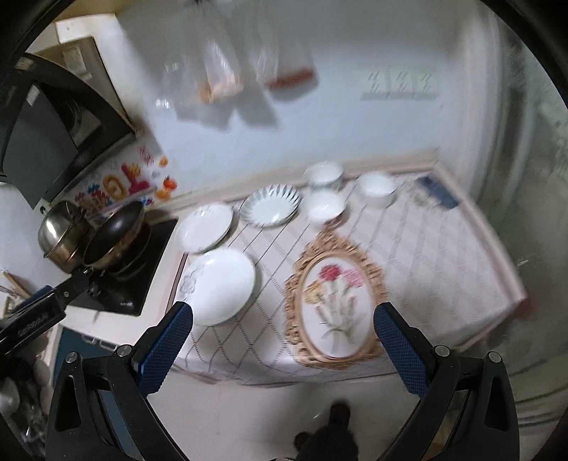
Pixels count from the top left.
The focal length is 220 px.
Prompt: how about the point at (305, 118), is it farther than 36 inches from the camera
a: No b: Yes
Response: a

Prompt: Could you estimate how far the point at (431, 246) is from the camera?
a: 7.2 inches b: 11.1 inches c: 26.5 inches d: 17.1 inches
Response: d

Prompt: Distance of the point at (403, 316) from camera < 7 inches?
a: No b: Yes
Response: a

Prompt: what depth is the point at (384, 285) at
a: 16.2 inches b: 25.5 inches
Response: a

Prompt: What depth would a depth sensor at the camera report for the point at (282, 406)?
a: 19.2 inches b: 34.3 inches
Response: b

